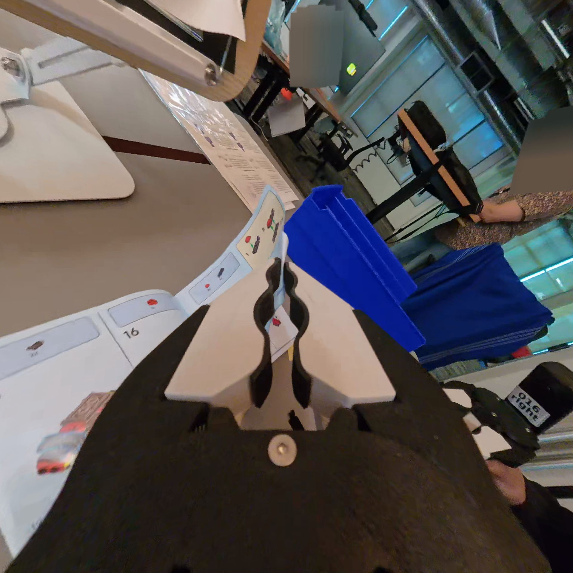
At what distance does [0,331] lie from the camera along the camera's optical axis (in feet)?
0.411

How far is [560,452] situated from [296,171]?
3.837 m

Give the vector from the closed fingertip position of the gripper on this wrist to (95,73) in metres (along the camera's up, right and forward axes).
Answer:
(0.251, -0.237, 0.146)

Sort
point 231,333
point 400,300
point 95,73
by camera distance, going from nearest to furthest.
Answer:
point 231,333 < point 95,73 < point 400,300

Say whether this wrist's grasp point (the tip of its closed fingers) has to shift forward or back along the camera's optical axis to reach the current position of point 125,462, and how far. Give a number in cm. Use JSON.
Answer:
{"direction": "back", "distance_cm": 10.1}

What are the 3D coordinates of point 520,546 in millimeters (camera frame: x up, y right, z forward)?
(-45, 40, 41)

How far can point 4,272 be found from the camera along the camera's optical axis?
0.486ft

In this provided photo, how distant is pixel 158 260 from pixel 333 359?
0.689ft

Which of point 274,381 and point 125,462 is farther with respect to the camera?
point 274,381

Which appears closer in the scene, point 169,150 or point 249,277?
point 249,277

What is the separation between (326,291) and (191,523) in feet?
0.269

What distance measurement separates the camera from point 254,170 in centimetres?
48.5

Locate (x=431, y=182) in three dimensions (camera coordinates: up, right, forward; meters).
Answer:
(0.614, 0.861, 1.423)

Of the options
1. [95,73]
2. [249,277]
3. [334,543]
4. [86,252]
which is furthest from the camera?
[95,73]

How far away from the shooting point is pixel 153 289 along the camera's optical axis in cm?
20.7

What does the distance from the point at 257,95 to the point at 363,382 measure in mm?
3261

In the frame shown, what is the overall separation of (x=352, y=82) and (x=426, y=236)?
4891 millimetres

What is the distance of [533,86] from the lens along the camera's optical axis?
3418 mm

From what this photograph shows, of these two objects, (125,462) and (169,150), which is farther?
(169,150)

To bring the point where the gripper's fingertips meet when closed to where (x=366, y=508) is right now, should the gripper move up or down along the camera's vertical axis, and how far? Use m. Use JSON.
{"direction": "down", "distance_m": 0.054}

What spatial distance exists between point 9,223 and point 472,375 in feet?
11.490

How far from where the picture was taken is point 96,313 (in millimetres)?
160

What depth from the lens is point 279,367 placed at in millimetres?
268

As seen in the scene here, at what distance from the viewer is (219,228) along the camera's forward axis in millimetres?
317

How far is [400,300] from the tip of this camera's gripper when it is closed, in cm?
46.9

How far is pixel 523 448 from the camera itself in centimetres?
26.9

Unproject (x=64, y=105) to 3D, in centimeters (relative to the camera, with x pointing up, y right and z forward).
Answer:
(17.8, -21.9, 23.6)
